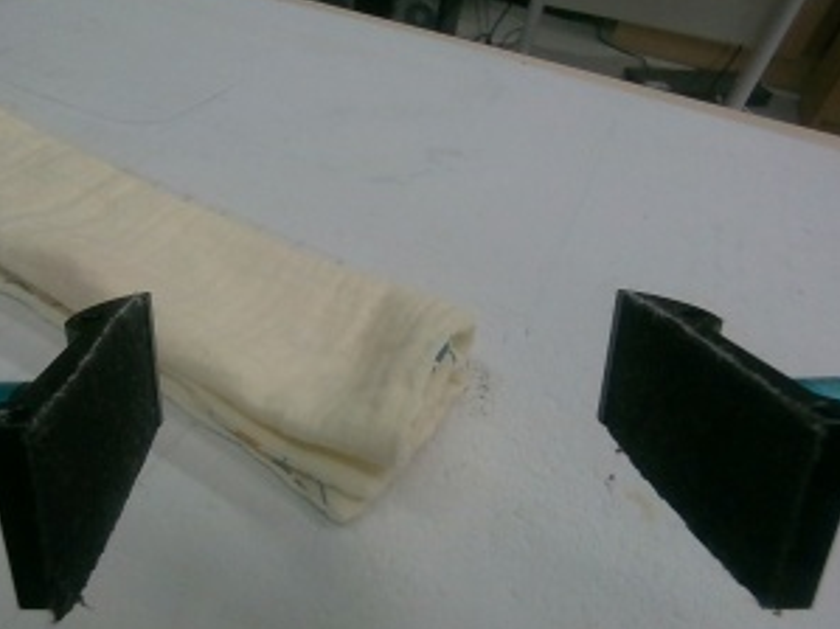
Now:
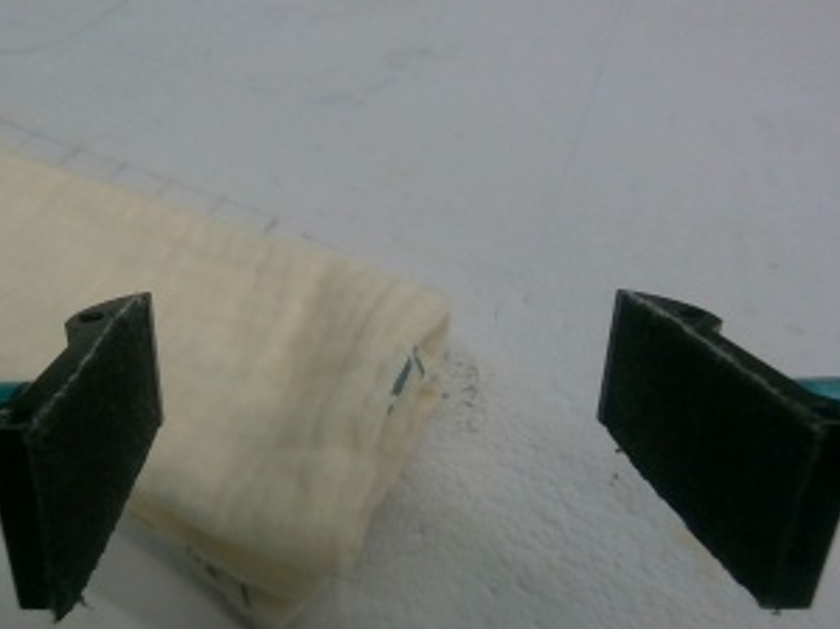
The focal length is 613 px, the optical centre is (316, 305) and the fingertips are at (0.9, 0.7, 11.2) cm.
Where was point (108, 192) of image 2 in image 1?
[229, 224]
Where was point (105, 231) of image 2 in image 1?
[228, 250]
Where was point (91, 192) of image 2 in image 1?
[218, 223]
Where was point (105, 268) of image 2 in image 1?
[229, 274]
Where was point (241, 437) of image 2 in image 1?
[325, 388]
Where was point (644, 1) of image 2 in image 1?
[628, 130]
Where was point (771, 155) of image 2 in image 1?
[719, 248]
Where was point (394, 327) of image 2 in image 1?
[438, 322]
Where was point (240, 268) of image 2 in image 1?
[325, 284]
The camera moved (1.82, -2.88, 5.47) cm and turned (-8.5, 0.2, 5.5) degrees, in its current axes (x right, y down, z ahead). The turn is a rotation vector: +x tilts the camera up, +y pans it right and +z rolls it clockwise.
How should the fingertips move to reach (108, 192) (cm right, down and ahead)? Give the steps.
In image 1: (229, 224)
Lens distortion: small
Without the rotation = (229, 224) rotated by (8.5, -0.2, -5.5) degrees = (212, 138)
Disparity in x = 212 - 108 = 104 px
Pixels from centre = 212 - 316 = -104 px
Depth = (focal length · move right - pixels from centre · move ahead) / disparity = (613 · 1.82 - (-104) · 5.47) / 104 = (1115.66 - (-568.88)) / 104 = 1684.54 / 104 = 16.2 cm
Right of the camera = (x - centre x) · depth / focal length = (108 - 316) · 16.2 / 613 = -5.5 cm
Down from the camera = (y - centre y) · depth / focal length = (192 - 305) · 16.2 / 613 = -3.0 cm
Offset = (right, down, depth) - fingertips = (-5.5, -3.0, 16.2) - (0.9, 0.7, 11.2) = (-6.4, -3.7, 5.0) cm
Between the fingers? no
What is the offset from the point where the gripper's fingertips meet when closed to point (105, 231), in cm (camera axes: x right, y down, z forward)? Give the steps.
In image 1: (228, 250)
Lens distortion: small
Without the rotation = (228, 250) rotated by (8.5, -0.2, -5.5) degrees = (214, 166)
Disparity in x = 214 - 105 = 109 px
Pixels from centre = 214 - 316 = -102 px
Depth = (focal length · move right - pixels from centre · move ahead) / disparity = (613 · 1.82 - (-102) · 5.47) / 109 = (1115.66 - (-557.94)) / 109 = 1673.6 / 109 = 15.4 cm
Right of the camera = (x - centre x) · depth / focal length = (105 - 316) · 15.4 / 613 = -5.3 cm
Down from the camera = (y - centre y) · depth / focal length = (231 - 305) · 15.4 / 613 = -1.9 cm
Offset = (right, down, depth) - fingertips = (-5.3, -1.9, 15.4) - (0.9, 0.7, 11.2) = (-6.2, -2.6, 4.2) cm
Between the fingers? no
